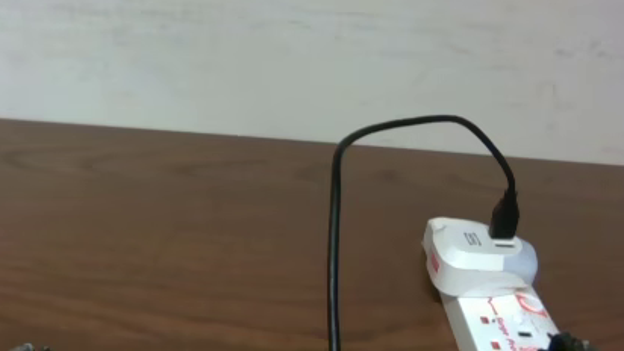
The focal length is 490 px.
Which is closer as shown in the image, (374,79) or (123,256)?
(123,256)

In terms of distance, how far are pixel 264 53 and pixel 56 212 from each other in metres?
0.291

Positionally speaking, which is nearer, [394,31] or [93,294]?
[93,294]

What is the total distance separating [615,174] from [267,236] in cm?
43.1

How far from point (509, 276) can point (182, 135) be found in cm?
41.2

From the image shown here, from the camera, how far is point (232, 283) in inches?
14.42

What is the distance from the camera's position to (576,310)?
371 mm

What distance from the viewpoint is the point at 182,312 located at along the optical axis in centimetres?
33.5

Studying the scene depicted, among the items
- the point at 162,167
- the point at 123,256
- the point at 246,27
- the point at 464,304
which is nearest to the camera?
the point at 464,304

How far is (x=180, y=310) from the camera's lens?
33.7cm

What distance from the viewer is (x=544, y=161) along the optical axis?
2.016 ft

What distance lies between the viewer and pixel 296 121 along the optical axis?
2.053 ft

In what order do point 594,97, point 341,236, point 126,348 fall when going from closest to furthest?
point 126,348 < point 341,236 < point 594,97

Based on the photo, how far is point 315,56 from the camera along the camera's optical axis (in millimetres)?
590

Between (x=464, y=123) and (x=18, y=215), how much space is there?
0.493 metres

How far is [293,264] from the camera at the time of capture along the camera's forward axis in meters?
0.393

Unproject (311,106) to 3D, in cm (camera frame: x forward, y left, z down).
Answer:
(61.8, 0.2, -8.4)

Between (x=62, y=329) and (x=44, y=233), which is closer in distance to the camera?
(x=62, y=329)

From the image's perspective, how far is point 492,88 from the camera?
615 millimetres

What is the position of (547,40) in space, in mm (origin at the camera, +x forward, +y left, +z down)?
(590, -269, -154)

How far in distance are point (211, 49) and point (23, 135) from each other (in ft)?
0.817

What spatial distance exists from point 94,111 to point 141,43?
11.0cm

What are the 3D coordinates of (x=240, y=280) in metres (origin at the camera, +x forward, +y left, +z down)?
(0.371, 0.055, 0.081)
